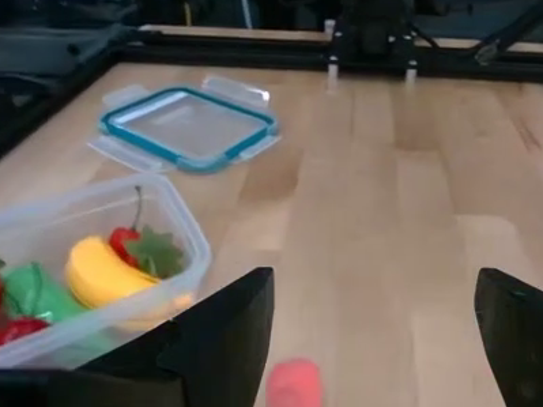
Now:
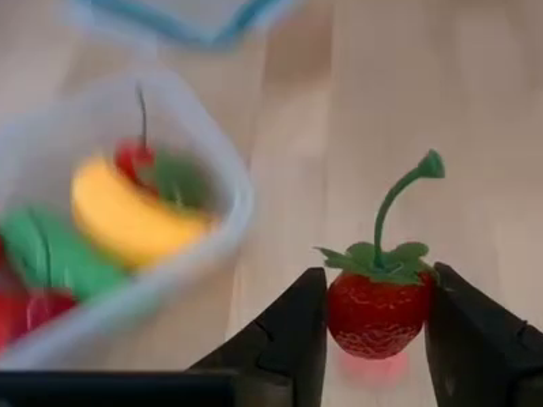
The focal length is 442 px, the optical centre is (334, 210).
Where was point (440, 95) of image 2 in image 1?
[379, 214]
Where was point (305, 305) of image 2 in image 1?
on the gripper
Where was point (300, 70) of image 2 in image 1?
[270, 190]
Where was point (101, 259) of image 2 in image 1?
[79, 305]
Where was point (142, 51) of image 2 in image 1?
[149, 170]
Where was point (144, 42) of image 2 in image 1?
[152, 165]
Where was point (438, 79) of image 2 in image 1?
[379, 202]
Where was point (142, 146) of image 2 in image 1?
[132, 230]
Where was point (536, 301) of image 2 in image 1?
[443, 370]
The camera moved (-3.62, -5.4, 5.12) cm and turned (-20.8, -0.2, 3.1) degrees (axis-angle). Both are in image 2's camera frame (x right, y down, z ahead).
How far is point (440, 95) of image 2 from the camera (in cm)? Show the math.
In image 1: (379, 214)
Lens distortion: small
Without the rotation = (379, 214) rotated by (20.8, 0.2, -3.1) degrees = (379, 44)
Parallax in x = 379 - 440 = -61 px
Pixels from centre = 379 - 334 = 45 px
Depth = (focal length · move right - pixels from centre · move ahead) / parallax = (442 · (-3.62) - 45 · 5.12) / (-61) = (-1600.04 - 230.4) / (-61) = -1830.44 / (-61) = 30.0 cm
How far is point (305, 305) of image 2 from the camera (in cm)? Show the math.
In image 1: it moves with the camera, so can't triangulate
Estimated depth ≈ 8.0 cm
